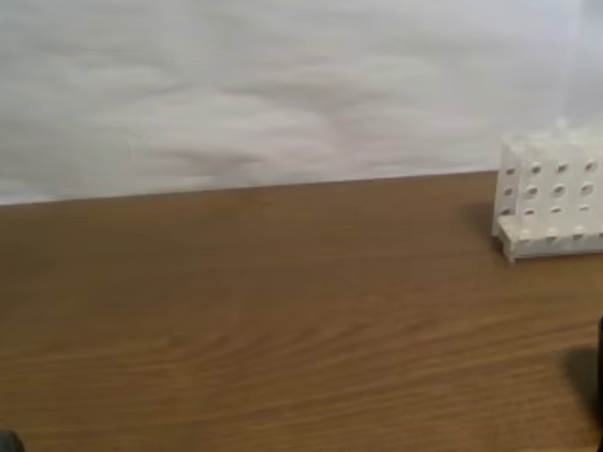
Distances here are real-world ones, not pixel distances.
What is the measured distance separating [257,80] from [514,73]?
26.4cm

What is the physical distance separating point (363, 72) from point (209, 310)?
0.298 meters

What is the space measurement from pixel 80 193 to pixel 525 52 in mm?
494

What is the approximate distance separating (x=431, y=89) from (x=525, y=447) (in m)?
0.396

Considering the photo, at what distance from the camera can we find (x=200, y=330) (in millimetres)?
418

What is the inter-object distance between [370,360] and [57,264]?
12.10 inches

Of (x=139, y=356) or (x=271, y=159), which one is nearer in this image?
(x=139, y=356)

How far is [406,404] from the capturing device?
337 mm

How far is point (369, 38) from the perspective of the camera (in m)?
0.576

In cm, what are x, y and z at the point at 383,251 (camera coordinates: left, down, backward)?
(-7.2, 2.3, -50.3)

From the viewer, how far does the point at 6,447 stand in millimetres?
91

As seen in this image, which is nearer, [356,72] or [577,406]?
[577,406]

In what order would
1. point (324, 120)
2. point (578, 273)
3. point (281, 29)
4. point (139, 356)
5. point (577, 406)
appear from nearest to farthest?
point (577, 406)
point (139, 356)
point (578, 273)
point (281, 29)
point (324, 120)

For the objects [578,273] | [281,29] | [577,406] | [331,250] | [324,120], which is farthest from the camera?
[324,120]

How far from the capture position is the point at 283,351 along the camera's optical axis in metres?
0.390

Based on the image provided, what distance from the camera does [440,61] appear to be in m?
0.588

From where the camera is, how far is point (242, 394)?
13.98 inches

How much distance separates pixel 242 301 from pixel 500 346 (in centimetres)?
19.2

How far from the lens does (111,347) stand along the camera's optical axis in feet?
1.339

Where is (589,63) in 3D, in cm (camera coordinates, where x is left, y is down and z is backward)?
(-29.6, -16.6, -59.5)

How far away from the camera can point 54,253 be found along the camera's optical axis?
1.766 feet

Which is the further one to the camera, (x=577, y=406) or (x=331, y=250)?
(x=331, y=250)

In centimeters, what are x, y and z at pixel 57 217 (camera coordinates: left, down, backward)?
(25.6, -0.8, -60.7)
